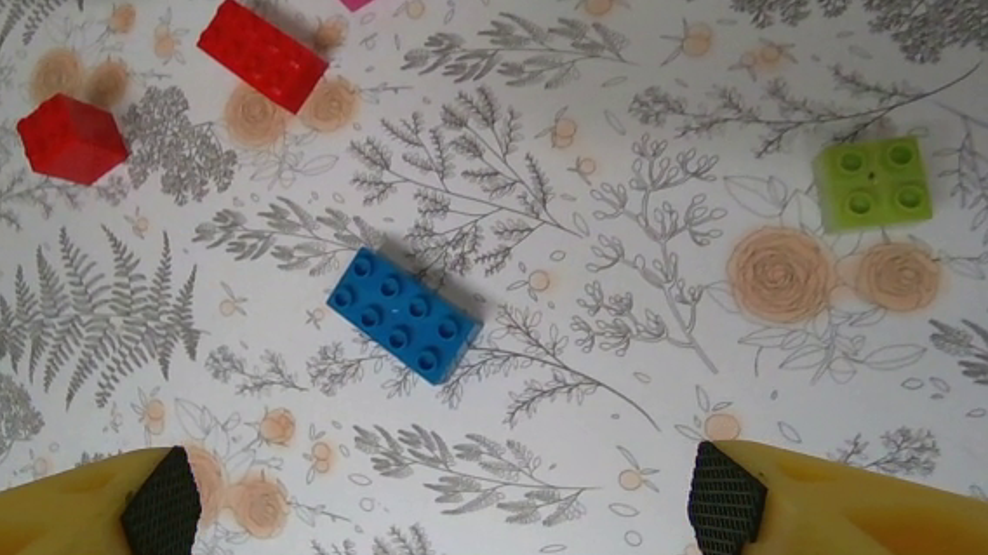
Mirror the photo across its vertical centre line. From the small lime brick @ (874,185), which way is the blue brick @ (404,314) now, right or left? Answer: Right
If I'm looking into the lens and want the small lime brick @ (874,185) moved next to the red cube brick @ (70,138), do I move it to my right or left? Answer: Right
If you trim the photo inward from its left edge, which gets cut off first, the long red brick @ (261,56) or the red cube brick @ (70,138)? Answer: The red cube brick
